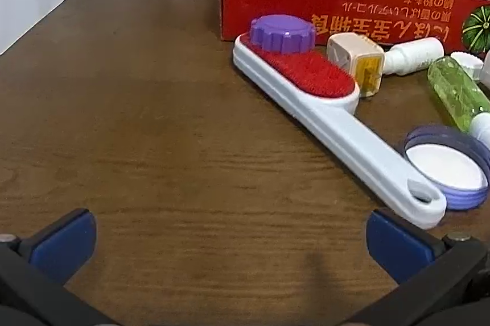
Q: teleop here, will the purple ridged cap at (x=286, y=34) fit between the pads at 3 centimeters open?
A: Nope.
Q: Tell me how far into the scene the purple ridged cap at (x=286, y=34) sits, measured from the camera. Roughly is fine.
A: 13 inches.
